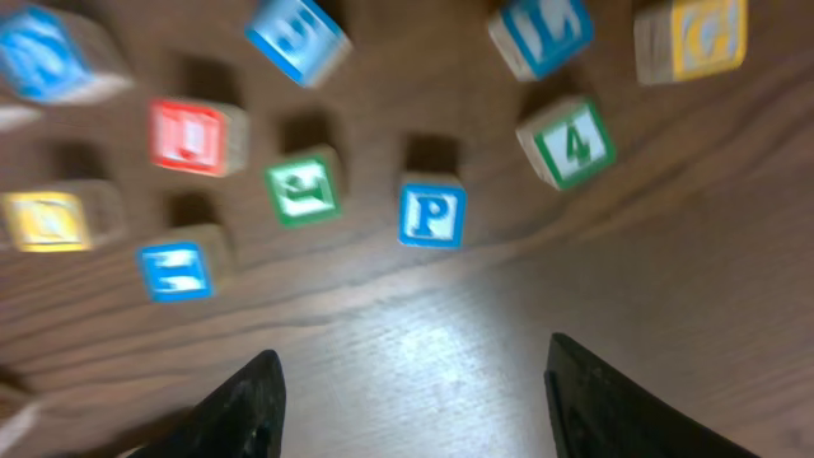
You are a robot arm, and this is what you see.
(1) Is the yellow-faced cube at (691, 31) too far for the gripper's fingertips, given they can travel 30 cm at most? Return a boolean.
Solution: false
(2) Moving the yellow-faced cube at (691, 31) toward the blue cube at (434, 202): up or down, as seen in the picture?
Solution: down
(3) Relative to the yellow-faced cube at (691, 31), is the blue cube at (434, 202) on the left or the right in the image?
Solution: left
